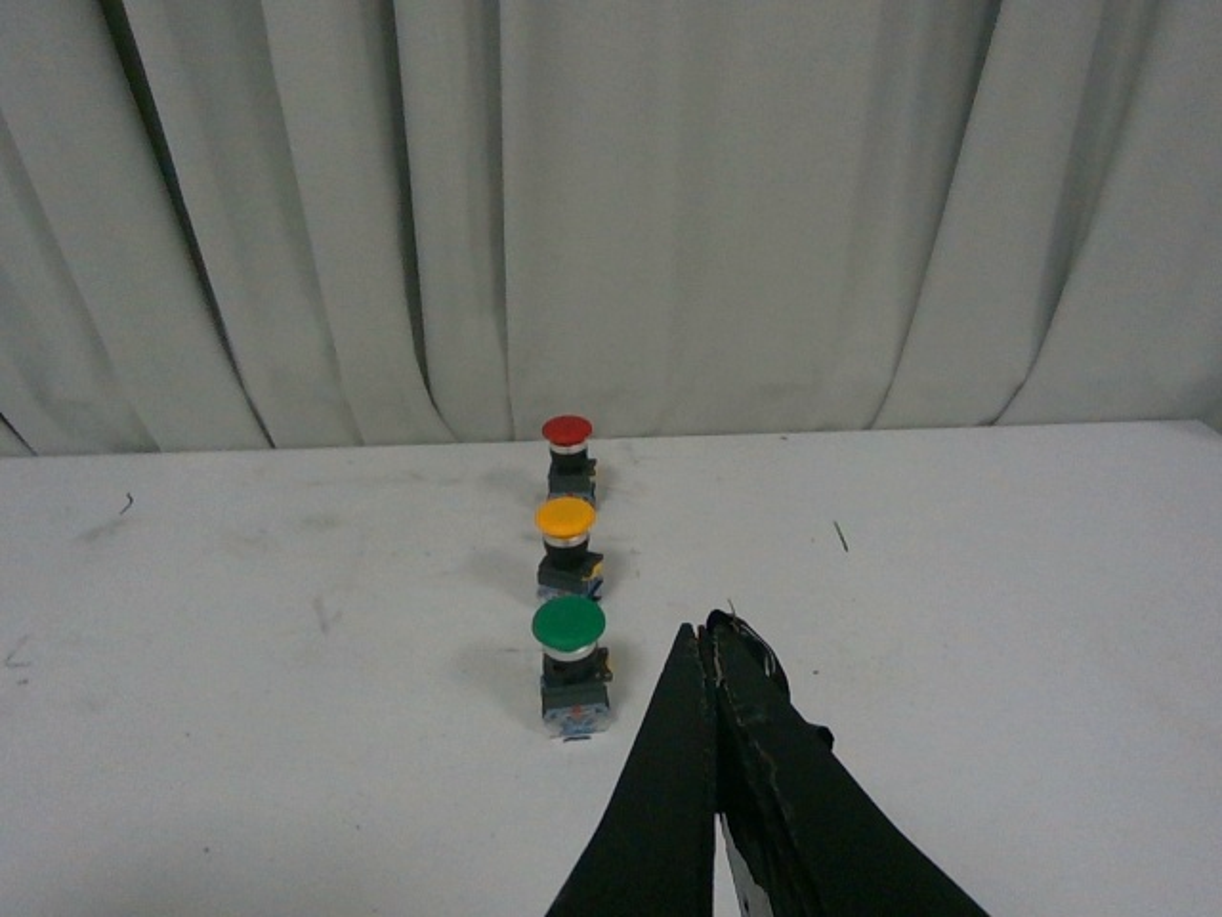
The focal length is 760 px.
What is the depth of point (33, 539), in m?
0.60
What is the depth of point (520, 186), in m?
0.55
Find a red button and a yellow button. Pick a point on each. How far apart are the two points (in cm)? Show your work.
Red button: at (566, 430), depth ≈ 57.1 cm
Yellow button: at (566, 516), depth ≈ 48.1 cm
Gap across the image ≈ 5.9 cm
Depth gap = 57.1 - 48.1 = 9.0 cm
Total distance = √(gap across the image² + depth gap²) = √(5.9² + 9.0²) = 10.8 cm
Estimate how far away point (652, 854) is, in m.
0.06
